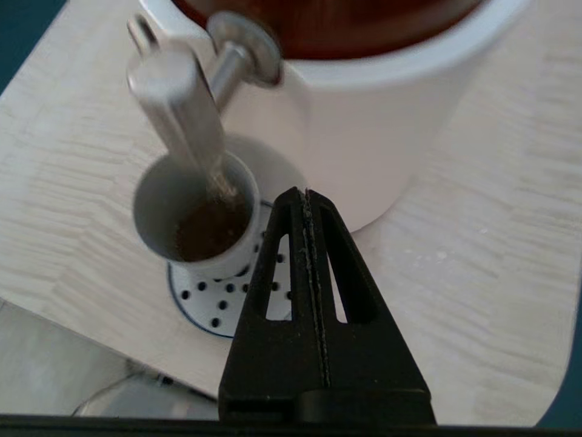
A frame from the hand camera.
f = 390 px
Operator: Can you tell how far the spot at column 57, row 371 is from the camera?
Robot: Roughly 104.5 cm.
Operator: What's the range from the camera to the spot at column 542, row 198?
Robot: Roughly 39.6 cm.
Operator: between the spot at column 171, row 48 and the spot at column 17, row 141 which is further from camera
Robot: The spot at column 17, row 141.
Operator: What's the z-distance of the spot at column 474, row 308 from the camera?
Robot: Roughly 36.5 cm.
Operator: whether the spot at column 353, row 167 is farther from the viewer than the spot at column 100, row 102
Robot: No.
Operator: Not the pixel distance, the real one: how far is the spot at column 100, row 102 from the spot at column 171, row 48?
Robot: Roughly 36.5 cm.
